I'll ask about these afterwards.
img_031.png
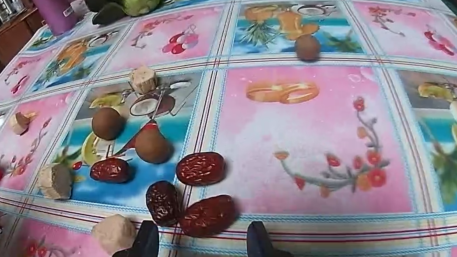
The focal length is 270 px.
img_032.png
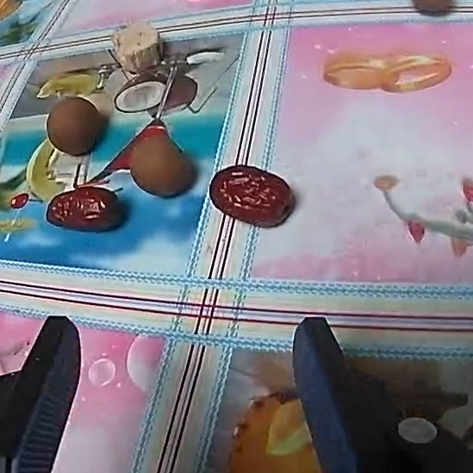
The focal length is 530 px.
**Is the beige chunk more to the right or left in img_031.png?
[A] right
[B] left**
B

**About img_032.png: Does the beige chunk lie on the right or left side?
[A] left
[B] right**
A

